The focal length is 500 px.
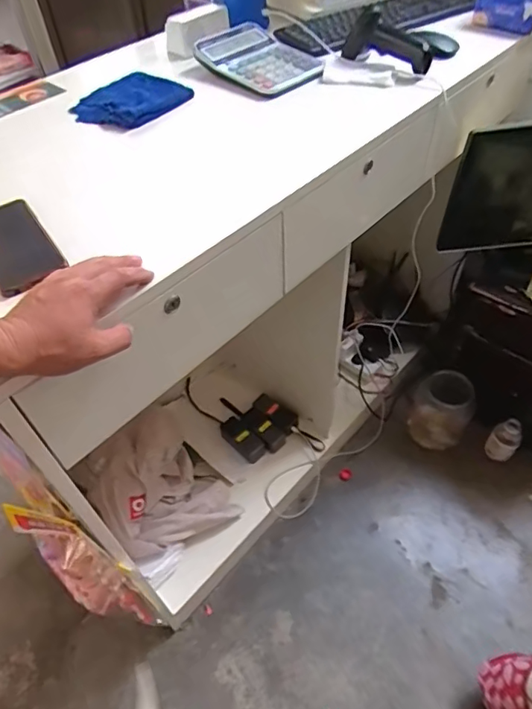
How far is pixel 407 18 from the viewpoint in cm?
100.6

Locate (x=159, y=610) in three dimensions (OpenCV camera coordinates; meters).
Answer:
(-0.215, 0.517, 1.014)

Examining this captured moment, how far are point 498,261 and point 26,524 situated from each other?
120.5cm

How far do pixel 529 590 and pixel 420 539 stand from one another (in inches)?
10.65

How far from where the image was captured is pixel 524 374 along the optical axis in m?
1.263

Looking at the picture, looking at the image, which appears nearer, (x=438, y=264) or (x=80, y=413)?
(x=80, y=413)

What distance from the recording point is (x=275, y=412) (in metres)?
1.385

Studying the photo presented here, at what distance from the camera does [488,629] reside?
1.157 meters

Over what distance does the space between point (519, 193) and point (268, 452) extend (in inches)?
34.00

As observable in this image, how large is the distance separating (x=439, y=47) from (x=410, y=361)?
2.921 feet

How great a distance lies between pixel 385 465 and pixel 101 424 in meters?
1.009

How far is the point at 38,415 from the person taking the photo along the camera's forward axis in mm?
522

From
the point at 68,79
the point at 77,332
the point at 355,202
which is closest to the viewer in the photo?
the point at 77,332

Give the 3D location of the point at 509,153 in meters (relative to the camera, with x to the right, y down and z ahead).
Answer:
(0.484, -0.399, 0.998)

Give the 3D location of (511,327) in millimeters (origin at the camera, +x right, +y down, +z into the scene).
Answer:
(588, -65, 1202)

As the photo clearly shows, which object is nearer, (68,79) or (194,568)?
(68,79)

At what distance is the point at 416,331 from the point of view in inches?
61.88

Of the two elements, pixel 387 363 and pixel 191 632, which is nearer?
pixel 191 632

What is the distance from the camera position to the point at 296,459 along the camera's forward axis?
4.416 feet

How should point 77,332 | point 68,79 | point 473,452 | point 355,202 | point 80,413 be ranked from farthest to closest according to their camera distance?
point 473,452
point 68,79
point 355,202
point 80,413
point 77,332

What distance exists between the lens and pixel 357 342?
1.528 meters

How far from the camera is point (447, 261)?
1.250 m

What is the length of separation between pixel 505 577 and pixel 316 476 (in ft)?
1.709
